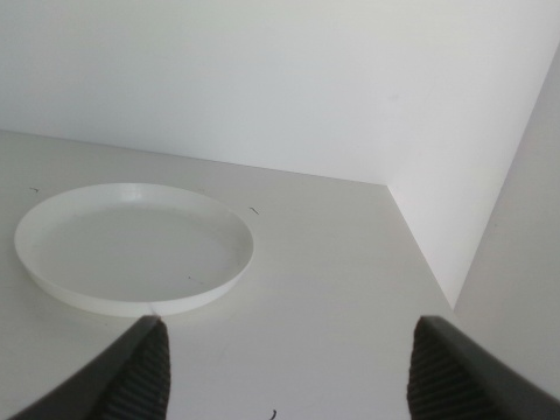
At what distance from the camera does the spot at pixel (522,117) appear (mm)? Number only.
632

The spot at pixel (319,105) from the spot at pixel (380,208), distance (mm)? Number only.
139

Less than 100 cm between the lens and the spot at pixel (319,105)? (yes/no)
yes

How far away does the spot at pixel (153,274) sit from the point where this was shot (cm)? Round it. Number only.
41

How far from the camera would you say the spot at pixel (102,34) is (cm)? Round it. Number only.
57

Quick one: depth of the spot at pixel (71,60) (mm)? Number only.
585

